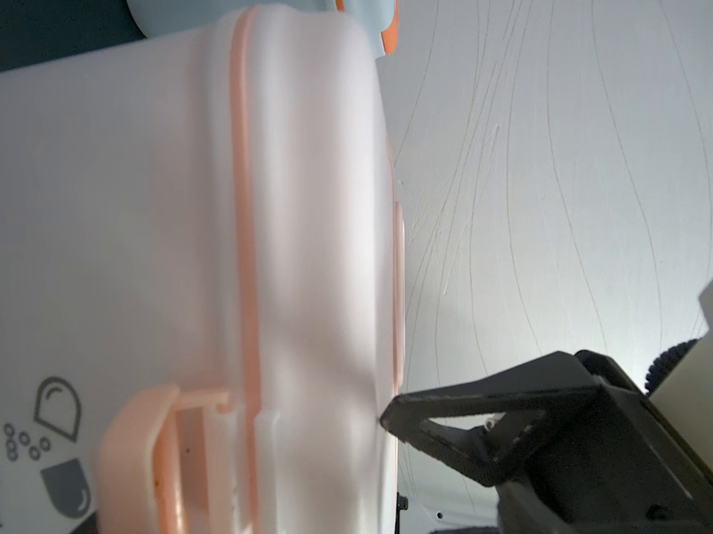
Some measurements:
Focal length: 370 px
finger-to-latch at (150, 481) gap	4.7 centimetres
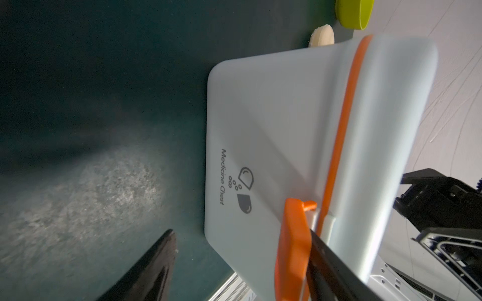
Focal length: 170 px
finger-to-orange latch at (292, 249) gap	3.0 centimetres
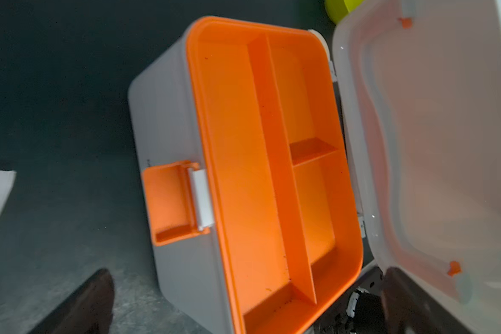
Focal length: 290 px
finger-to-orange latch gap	9.3 centimetres
